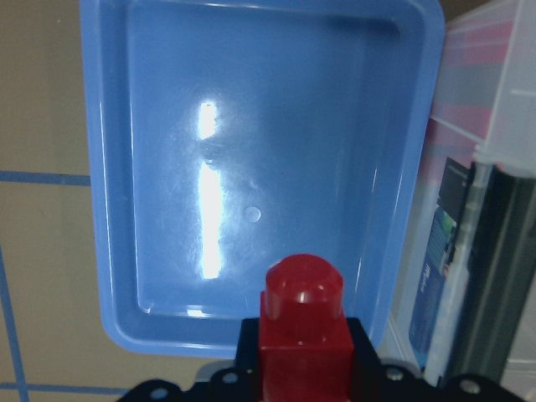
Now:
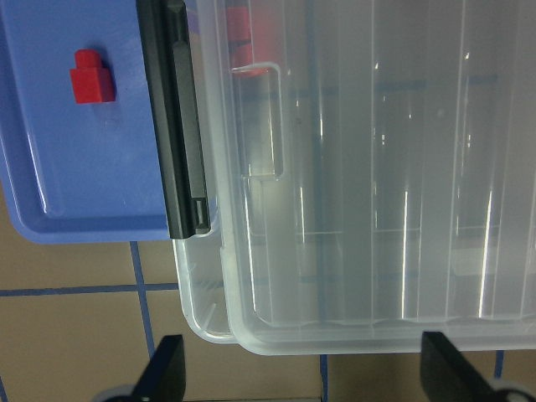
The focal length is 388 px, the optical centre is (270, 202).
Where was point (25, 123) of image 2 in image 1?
[134, 197]
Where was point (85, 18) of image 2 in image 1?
[245, 76]
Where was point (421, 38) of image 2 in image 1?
out of view
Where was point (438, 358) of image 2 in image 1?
on the gripper
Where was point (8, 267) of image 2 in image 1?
[76, 359]
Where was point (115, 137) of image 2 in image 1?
[253, 228]
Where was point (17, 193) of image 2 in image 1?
[115, 290]
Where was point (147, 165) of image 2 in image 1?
hidden
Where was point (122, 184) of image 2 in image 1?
[249, 283]
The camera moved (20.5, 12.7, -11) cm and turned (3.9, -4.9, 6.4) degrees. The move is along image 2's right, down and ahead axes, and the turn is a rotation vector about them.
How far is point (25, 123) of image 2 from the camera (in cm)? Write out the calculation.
Match in image 1: (134, 197)
Lens distortion: small
Without the rotation = (134, 197) rotated by (-3.9, 4.9, -6.4) degrees = (172, 236)
Shift in x = 172 - 25 = 147 px
Pixels from centre = 172 - 270 = -98 px
Depth = (focal length * move right - pixels from centre * move ahead) / shift = (388 * 20.5 - (-98) * (-11)) / 147 = (7954 - 1078) / 147 = 6876 / 147 = 46.8 cm
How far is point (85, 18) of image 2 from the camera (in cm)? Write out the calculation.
Match in image 1: (245, 76)
Lens distortion: small
Without the rotation = (245, 76) rotated by (-3.9, 4.9, -6.4) degrees = (266, 107)
Shift in x = 266 - 85 = 181 px
Pixels from centre = 266 - 270 = -4 px
Depth = (focal length * move right - pixels from centre * move ahead) / shift = (388 * 20.5 - (-4) * (-11)) / 181 = (7954 - 44) / 181 = 7910 / 181 = 43.7 cm
